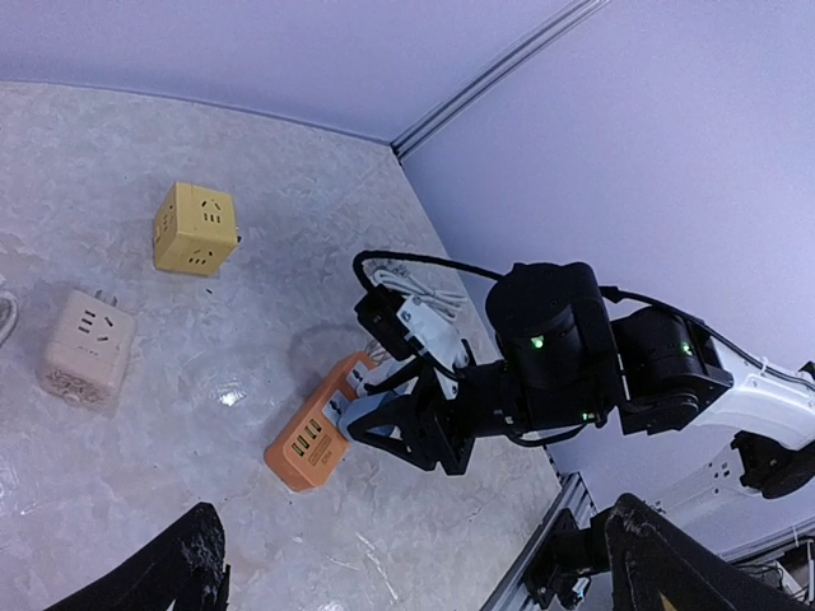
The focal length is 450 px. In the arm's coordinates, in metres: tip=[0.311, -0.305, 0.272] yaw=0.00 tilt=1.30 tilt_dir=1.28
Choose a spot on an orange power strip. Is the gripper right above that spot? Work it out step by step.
Orange power strip: at (303, 455)
Where the gripper would land: (137, 562)
Offset right in the image: about 0.110 m
Offset up in the image: about 0.117 m
Image right, in the arm's axes = (cos(yaw), sin(yaw)) = (cos(0.00), sin(0.00)) = (1.000, 0.000)
Image up, in the arm's axes = (-sin(yaw), cos(yaw)) = (0.000, 1.000)
Move = offset right * image right + offset up * image up = 0.110 * (1.000, 0.000) + 0.117 * (0.000, 1.000) = (0.110, 0.117) m
Target = tip + move = (0.311, -0.305) + (0.110, 0.117) = (0.421, -0.188) m
Distance to move = sqrt(0.110^2 + 0.117^2) = 0.161 m
Lined up (within 0.02 m)? 0.161 >= 0.02, so no
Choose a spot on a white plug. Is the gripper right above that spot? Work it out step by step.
White plug: at (89, 346)
Where the gripper would land: (137, 562)
Offset right in the image: about -0.080 m
Offset up in the image: about 0.114 m
Image right, in the arm's axes = (cos(yaw), sin(yaw)) = (cos(0.00), sin(0.00)) = (1.000, 0.000)
Image up, in the arm's axes = (-sin(yaw), cos(yaw)) = (0.000, 1.000)
Move = offset right * image right + offset up * image up = -0.080 * (1.000, 0.000) + 0.114 * (0.000, 1.000) = (-0.080, 0.114) m
Target = tip + move = (0.311, -0.305) + (-0.080, 0.114) = (0.231, -0.191) m
Distance to move = sqrt((-0.080)^2 + 0.114^2) = 0.139 m
Lined up (within 0.02 m)? 0.139 >= 0.02, so no
